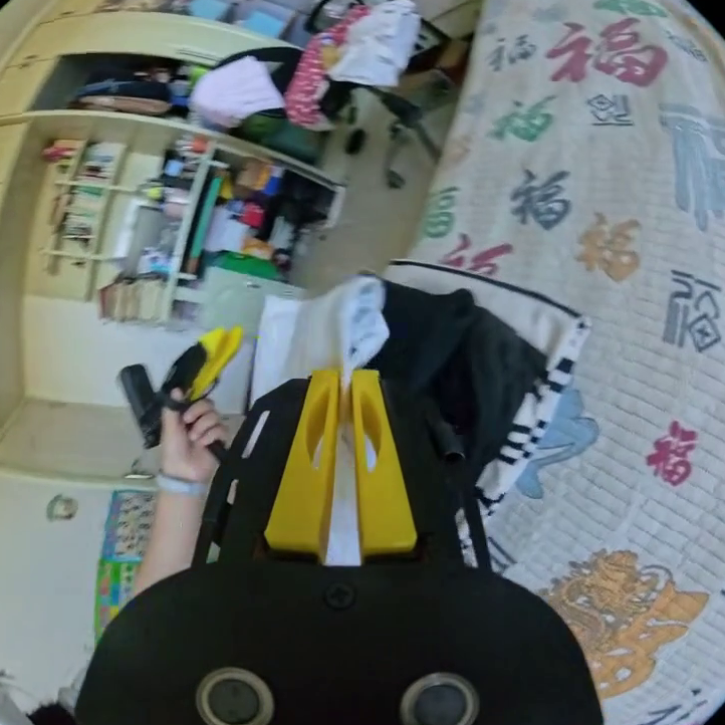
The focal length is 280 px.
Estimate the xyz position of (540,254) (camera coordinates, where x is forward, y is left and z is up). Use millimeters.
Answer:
(248, -185, 112)

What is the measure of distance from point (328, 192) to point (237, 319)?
978 millimetres

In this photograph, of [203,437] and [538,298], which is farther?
[203,437]

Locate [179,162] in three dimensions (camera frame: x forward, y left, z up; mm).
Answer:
(1250, 1100, 1252)

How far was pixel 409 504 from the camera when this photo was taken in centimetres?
6.5

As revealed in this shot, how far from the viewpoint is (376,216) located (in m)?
1.279

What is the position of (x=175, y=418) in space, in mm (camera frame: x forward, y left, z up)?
(281, 220, -64)

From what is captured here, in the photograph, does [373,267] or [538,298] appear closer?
[538,298]

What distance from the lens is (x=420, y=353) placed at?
0.196 m

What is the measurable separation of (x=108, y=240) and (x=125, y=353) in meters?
0.860

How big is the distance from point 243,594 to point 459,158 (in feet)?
1.621

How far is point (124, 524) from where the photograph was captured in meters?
0.933

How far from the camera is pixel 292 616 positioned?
0.037 metres

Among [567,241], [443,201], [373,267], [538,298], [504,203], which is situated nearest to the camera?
[538,298]

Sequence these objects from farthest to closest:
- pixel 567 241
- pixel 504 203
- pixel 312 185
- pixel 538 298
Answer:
pixel 312 185, pixel 504 203, pixel 567 241, pixel 538 298

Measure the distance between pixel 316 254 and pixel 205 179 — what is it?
2.795 ft

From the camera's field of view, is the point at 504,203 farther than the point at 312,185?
No

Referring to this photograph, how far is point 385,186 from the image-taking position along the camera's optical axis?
1.233m

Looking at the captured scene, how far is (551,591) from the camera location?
6.80 inches

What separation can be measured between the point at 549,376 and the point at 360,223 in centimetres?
139.7

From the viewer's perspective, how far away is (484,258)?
0.306 metres

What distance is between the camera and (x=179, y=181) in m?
1.283

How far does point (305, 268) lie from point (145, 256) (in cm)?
110.4
